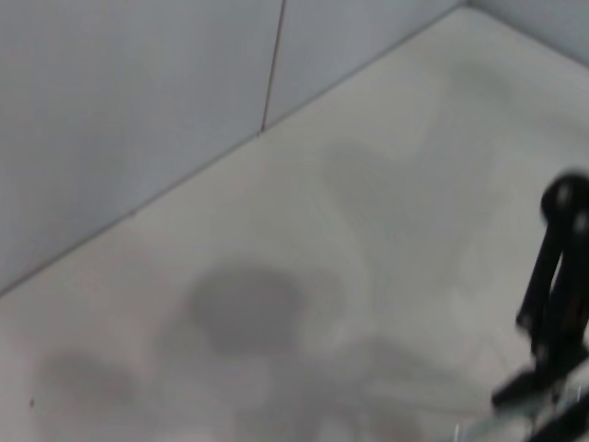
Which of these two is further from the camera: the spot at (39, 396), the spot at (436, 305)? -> the spot at (436, 305)
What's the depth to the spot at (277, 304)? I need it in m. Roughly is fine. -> about 0.39 meters
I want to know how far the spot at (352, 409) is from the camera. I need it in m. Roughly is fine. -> about 0.35 meters
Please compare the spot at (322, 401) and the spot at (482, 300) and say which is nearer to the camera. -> the spot at (322, 401)
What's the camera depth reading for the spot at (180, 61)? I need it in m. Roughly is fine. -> about 0.36 meters
